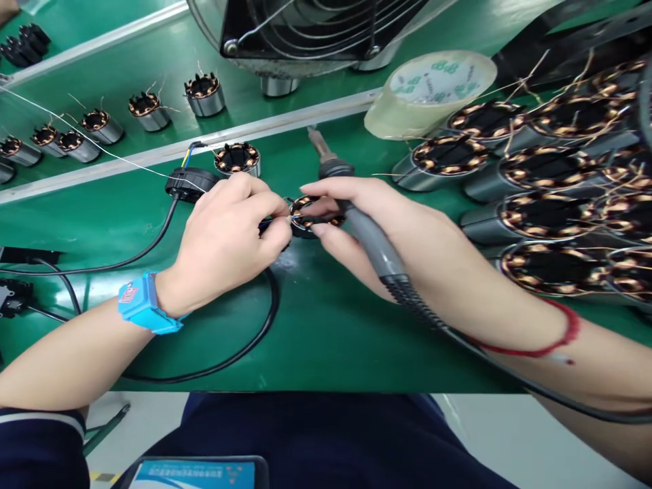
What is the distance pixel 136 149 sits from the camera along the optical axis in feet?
0.872

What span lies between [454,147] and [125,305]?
13.31 inches

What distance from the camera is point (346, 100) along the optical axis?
0.330m

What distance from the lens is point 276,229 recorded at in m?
0.165

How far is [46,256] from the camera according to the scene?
16.8cm

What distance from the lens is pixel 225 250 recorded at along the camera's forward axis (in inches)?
4.90

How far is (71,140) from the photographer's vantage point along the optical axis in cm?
19.3

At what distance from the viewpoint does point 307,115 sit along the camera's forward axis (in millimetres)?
307

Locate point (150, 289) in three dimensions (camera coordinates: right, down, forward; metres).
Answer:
(-0.114, 0.045, 0.116)

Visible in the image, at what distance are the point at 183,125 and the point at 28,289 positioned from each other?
16.60 inches

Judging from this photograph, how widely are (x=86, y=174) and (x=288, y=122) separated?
0.339m

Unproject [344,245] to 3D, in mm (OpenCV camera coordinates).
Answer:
(11, 0, 172)

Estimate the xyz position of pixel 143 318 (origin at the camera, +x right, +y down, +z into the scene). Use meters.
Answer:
(-0.111, 0.068, 0.108)

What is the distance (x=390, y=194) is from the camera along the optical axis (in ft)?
0.493

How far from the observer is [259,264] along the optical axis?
0.147 metres
